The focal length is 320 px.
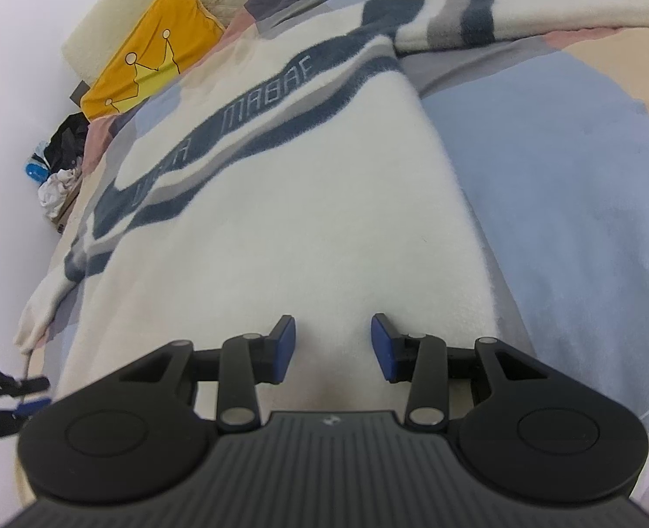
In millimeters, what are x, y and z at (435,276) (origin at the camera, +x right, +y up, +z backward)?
(48, -6, -137)

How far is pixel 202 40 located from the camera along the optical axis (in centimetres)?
76.4

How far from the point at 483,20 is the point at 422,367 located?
1.064 ft

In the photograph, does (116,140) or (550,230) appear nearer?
(550,230)

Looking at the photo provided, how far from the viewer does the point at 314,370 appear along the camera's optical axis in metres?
0.14

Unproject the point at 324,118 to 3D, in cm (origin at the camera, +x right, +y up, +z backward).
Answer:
(0.0, 11.5, -23.8)

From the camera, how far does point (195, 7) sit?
720 millimetres

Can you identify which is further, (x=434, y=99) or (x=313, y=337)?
(x=434, y=99)

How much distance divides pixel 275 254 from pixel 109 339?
19.1 centimetres

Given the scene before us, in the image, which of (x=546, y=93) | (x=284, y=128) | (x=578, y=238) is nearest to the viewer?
(x=578, y=238)

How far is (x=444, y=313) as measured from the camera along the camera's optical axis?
0.13 metres

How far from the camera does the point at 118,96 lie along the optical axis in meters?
0.85

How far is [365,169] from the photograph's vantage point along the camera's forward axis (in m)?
0.19

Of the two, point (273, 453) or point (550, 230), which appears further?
point (550, 230)

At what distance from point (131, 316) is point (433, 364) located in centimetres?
25.6

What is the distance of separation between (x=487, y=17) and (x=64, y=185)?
1.48 m

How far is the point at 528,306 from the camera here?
0.12 m

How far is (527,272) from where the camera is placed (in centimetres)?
12.8

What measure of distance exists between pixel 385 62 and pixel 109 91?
1123 mm

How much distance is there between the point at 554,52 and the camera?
0.18 meters

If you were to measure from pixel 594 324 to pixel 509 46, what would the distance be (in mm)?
257

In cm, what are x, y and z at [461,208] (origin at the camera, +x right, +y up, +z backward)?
(6.5, 2.6, -14.3)

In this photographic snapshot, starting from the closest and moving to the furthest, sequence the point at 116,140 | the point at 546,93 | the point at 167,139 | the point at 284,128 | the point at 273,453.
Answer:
the point at 273,453 → the point at 546,93 → the point at 284,128 → the point at 167,139 → the point at 116,140
